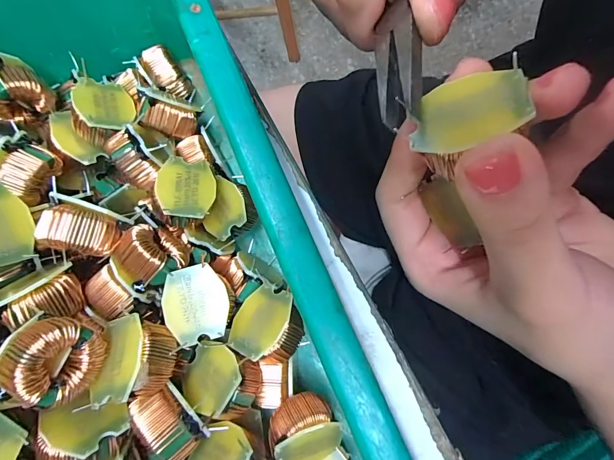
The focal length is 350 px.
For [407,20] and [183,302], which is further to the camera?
[183,302]

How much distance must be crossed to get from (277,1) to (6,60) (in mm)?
896

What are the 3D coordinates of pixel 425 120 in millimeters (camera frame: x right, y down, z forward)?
(34, -32, 100)

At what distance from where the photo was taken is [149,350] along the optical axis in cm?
12.5

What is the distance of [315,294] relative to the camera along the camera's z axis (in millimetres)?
111

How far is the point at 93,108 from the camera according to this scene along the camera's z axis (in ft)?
0.518

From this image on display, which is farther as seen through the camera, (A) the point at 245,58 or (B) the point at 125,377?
(A) the point at 245,58

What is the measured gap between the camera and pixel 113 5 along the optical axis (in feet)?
0.550

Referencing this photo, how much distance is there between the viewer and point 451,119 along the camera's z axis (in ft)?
0.315

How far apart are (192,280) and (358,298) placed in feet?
0.295

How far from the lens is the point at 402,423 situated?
17.3 cm

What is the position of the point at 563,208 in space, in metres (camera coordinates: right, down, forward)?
(0.097, -0.008, 0.131)

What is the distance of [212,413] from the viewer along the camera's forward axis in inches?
5.12

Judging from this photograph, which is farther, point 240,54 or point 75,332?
point 240,54

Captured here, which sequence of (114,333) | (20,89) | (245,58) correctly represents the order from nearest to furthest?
(114,333)
(20,89)
(245,58)

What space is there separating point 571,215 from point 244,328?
13.5 cm

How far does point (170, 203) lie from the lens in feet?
0.493

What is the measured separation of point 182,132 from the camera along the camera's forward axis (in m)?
0.176

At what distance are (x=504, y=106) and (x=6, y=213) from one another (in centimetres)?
17.1

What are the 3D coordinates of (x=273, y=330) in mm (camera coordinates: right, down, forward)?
(-14, 41, 141)

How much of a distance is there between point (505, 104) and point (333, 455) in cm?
15.2

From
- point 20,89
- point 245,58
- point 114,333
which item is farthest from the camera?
point 245,58

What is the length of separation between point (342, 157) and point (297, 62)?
2.472 feet
